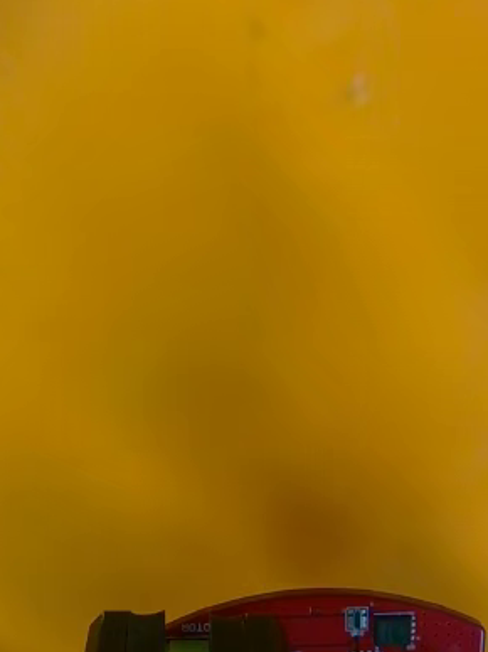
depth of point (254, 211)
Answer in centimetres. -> The camera is 11.4 centimetres from point (254, 211).
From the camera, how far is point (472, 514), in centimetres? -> It's 14.5 centimetres away.
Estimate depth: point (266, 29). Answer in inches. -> About 4.0 inches from the camera.
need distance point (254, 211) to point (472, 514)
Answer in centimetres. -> Estimated: 8.2 centimetres.
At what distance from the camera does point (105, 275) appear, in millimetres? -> Depth: 119 millimetres.
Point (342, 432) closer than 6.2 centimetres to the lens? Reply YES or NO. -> NO
